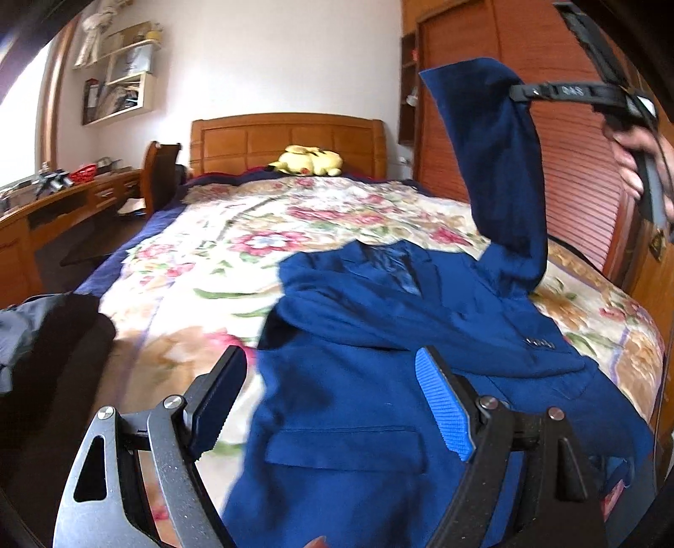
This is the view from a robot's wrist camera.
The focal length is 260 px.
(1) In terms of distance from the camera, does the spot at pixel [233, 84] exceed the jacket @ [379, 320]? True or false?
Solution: true
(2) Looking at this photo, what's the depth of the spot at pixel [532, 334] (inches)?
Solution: 11.1
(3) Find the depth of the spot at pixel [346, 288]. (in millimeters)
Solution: 374
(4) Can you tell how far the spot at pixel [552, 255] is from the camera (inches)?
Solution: 22.4
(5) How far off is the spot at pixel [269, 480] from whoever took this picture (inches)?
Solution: 5.7
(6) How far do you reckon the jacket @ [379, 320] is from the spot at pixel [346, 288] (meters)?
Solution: 0.074
